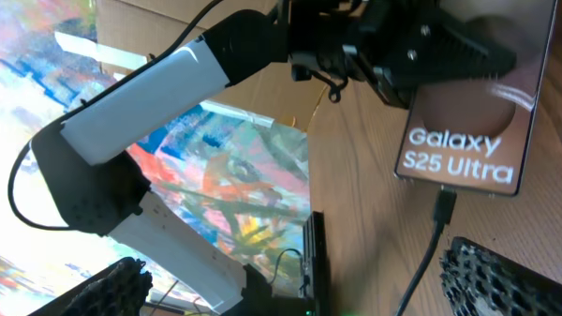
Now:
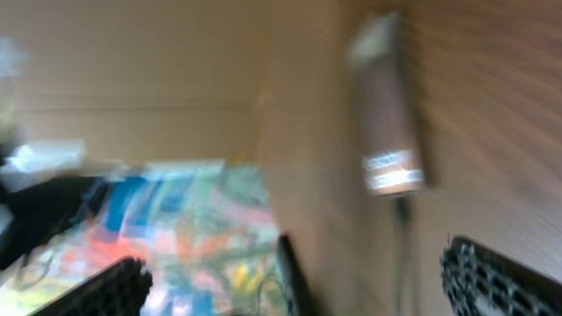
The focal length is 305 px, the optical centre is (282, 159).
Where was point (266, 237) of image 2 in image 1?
[288, 200]
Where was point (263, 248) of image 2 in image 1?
[282, 208]
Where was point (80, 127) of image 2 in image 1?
[158, 34]
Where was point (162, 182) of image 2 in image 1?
[215, 114]
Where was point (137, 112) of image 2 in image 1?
hidden
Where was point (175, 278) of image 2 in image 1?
[193, 204]
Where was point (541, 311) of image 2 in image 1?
on the gripper
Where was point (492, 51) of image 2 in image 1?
out of view
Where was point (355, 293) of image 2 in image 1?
[390, 307]
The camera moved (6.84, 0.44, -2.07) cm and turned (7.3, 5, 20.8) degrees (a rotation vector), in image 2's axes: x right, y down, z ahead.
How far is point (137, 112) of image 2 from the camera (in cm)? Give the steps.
In image 1: hidden, so can't triangulate
Depth: about 77.9 cm
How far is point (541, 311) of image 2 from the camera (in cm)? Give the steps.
In image 1: it moves with the camera, so can't triangulate
Depth: about 6.0 cm
